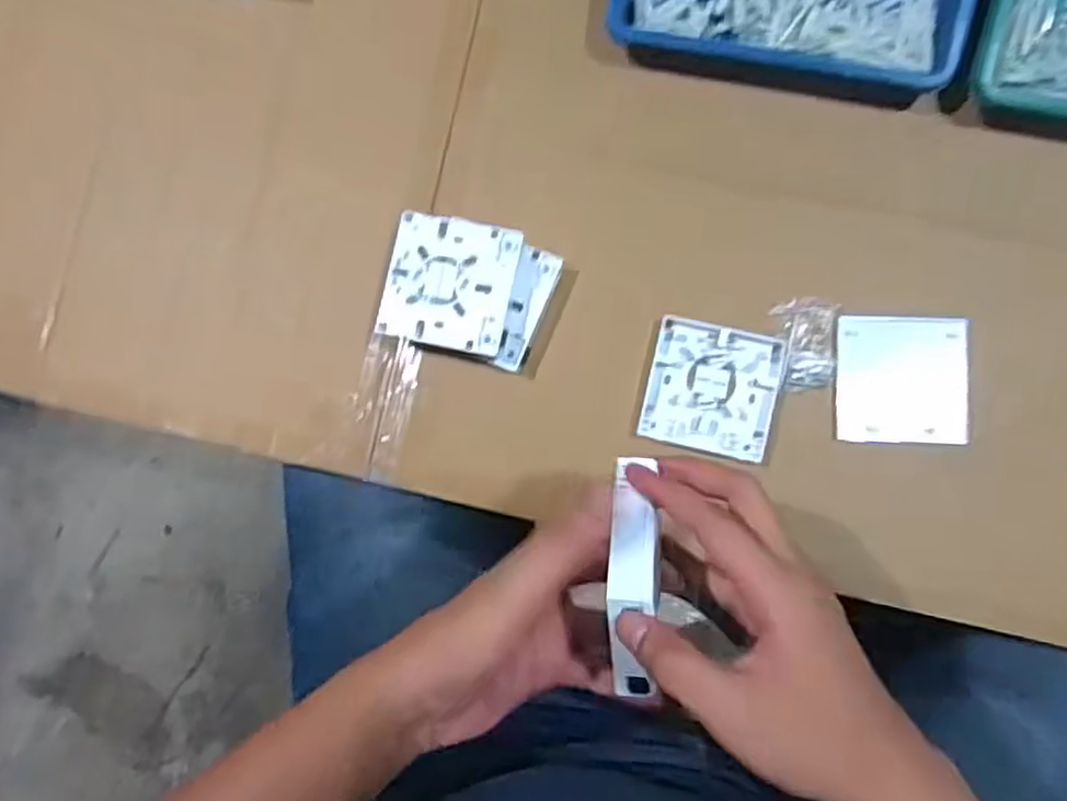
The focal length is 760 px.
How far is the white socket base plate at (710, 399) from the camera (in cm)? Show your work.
Edges: (647, 375), (777, 404)
True size ≈ 9.4 cm
Size in pixels = sqrt((777 - 647)^2 + (404 - 375)^2) = 133 px
Distance = focal length * true size / size in pixels = 760 * 9.4 / 133 = 53.7 cm
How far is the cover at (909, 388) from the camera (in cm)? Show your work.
Edges: (834, 380), (968, 380)
True size ≈ 9.3 cm
Size in pixels = 968 - 834 = 134 px
Distance = focal length * true size / size in pixels = 760 * 9.3 / 134 = 52.7 cm
